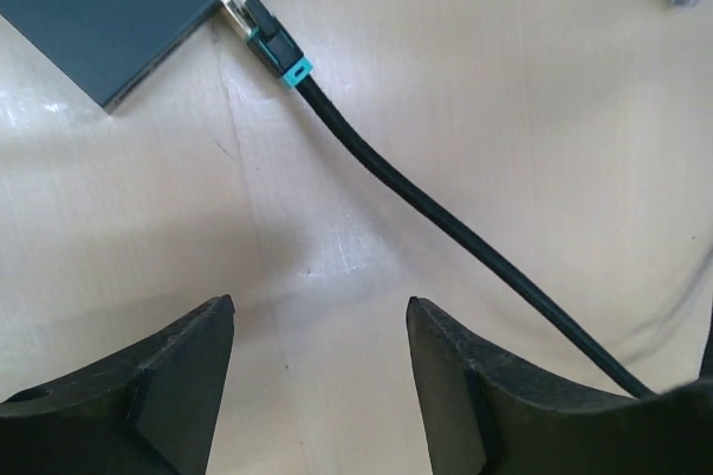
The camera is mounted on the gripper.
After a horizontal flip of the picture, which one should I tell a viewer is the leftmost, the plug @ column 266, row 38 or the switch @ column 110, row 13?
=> The plug
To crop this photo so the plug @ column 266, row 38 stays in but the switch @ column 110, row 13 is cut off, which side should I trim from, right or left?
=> Left
